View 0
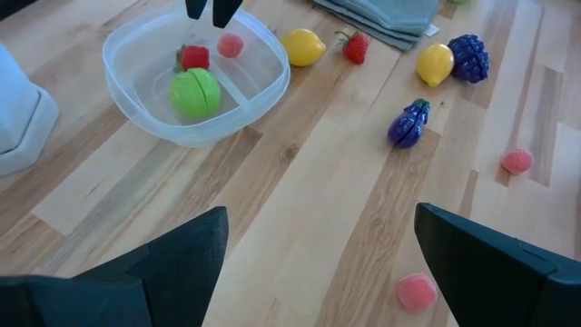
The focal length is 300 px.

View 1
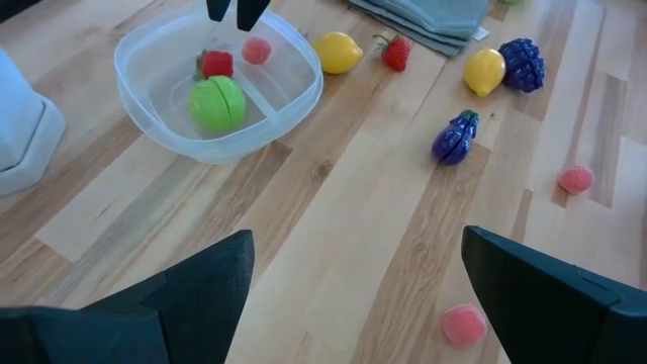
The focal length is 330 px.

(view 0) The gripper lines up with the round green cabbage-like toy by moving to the left.
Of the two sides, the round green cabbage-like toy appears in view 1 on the left.
